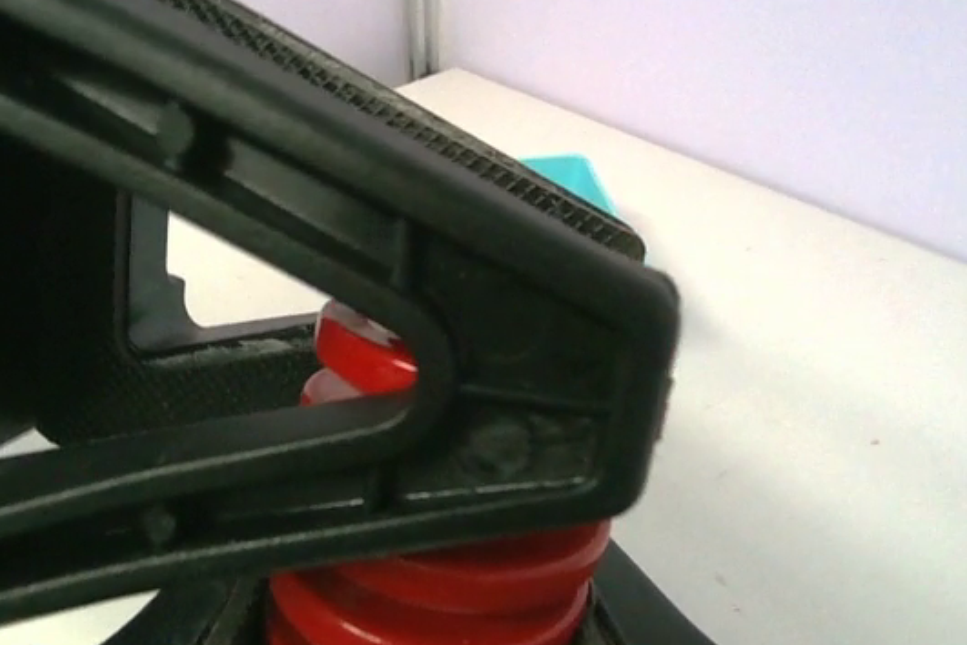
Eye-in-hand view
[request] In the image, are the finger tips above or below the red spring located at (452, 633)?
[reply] Above.
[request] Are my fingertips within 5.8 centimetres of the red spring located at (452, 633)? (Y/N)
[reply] Y.
